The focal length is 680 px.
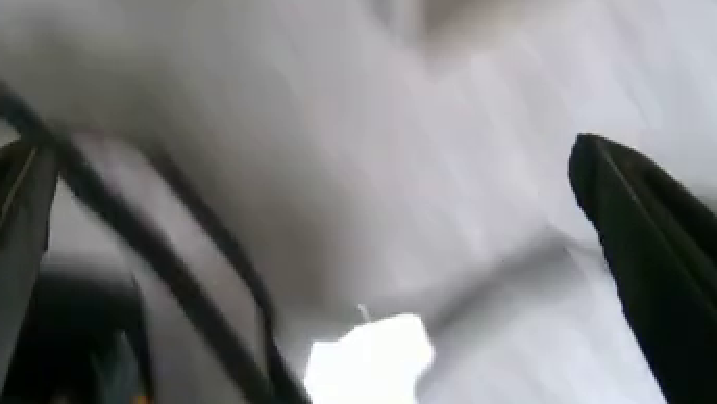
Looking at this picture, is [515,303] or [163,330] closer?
[163,330]

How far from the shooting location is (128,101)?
0.739m

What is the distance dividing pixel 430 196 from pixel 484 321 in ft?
0.506

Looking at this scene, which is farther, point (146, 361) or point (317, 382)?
point (317, 382)

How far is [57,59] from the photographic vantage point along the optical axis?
727mm

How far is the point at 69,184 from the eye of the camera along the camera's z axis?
46.5 cm

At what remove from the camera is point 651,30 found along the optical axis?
0.808m

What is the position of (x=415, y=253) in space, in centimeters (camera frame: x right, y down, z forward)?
(6.0, 5.6, 78.9)

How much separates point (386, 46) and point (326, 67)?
0.235 ft

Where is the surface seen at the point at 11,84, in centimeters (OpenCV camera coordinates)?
(-38.6, -13.1, 71.3)

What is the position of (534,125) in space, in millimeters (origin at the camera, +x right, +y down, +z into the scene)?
(193, -87, 798)

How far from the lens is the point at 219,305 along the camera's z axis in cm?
50.5

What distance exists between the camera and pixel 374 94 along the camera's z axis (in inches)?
30.45

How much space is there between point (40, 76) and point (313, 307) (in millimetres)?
404

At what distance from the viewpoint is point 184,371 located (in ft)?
1.608

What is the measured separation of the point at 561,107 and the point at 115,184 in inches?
20.52

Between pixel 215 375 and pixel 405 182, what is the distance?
35.9cm

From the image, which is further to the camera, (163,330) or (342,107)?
(342,107)

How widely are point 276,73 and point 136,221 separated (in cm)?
32.1

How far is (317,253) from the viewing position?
2.544 ft

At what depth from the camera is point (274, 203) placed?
766 millimetres
